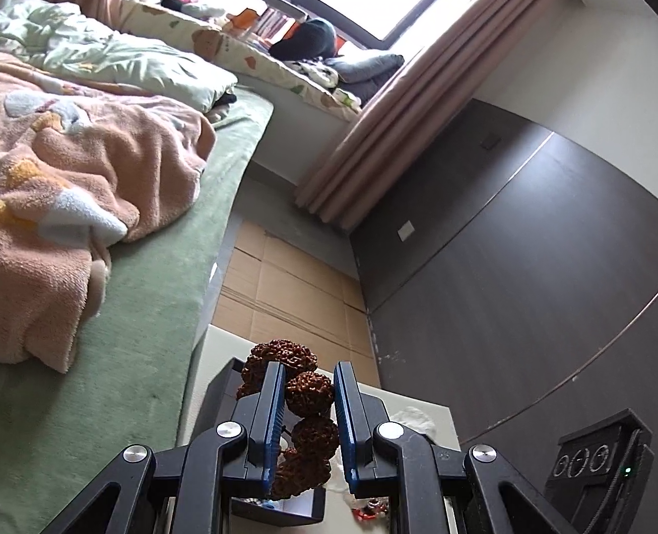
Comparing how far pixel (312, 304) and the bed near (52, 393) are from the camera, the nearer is the bed near (52, 393).
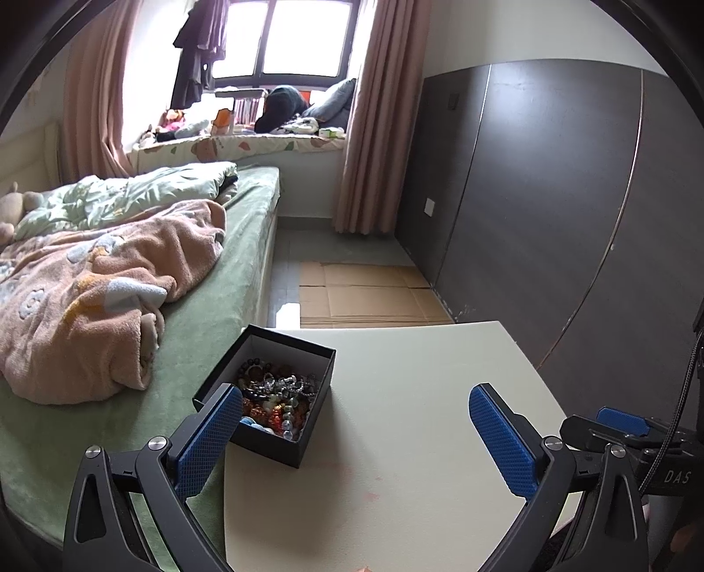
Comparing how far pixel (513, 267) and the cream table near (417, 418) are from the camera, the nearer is the cream table near (417, 418).
